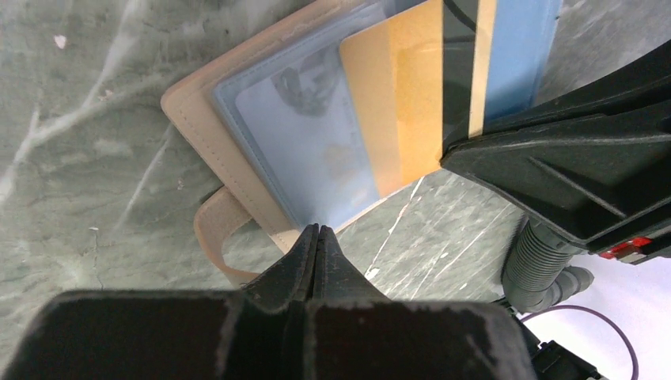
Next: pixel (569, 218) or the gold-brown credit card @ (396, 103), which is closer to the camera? The gold-brown credit card @ (396, 103), I think.
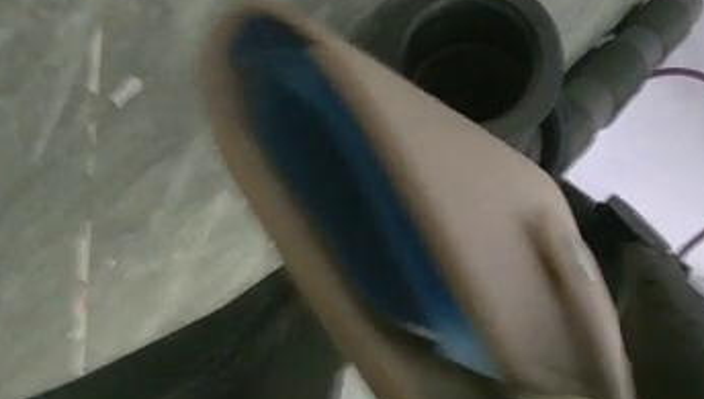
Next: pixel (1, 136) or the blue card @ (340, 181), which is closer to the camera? The blue card @ (340, 181), I think.
